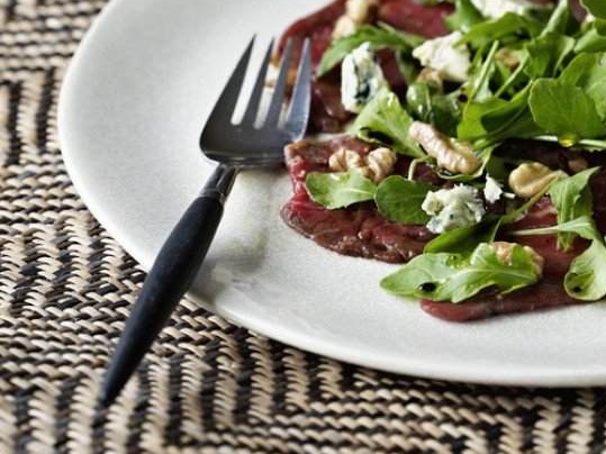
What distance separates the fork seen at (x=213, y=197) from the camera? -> 29.8 inches
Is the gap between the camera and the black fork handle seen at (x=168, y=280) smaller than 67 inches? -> Yes
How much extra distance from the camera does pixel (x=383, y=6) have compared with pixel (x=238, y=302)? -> 4.9 inches
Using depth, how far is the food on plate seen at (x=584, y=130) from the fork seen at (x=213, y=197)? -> 4.3 inches
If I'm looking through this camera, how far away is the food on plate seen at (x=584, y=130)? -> 30.0 inches
